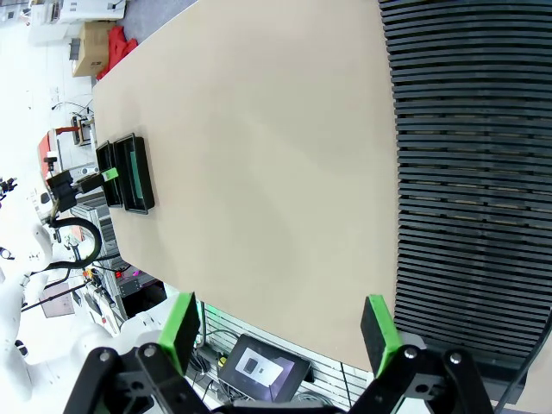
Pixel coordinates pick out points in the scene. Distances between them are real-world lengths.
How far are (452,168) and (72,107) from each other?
12.120 feet

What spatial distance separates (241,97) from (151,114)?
282 millimetres

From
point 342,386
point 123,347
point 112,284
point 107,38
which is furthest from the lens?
point 107,38

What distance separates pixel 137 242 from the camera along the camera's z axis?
828mm

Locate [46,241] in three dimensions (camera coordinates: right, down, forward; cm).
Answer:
(-53.6, 6.3, 58.0)

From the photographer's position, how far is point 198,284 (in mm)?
648

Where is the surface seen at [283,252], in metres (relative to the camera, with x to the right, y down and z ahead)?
(0.011, 0.055, 0.452)

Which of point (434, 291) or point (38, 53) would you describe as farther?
point (38, 53)

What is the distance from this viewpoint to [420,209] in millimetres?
280

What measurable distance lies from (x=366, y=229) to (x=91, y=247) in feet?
6.381

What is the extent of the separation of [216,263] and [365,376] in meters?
0.401

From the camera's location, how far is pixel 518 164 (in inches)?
8.06

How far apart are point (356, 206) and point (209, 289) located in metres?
0.396

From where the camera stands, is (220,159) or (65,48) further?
(65,48)

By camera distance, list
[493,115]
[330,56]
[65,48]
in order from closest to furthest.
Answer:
[493,115], [330,56], [65,48]

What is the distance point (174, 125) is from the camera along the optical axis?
554 millimetres

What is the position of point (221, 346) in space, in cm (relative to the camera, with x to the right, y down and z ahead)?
(-18.2, 44.0, 96.1)

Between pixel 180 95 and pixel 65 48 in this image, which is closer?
pixel 180 95

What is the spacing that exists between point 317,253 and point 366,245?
76 mm

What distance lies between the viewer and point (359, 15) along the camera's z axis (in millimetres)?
279

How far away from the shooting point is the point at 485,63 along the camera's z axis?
0.199 meters

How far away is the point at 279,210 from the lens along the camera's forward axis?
435mm

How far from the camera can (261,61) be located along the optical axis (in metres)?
0.381
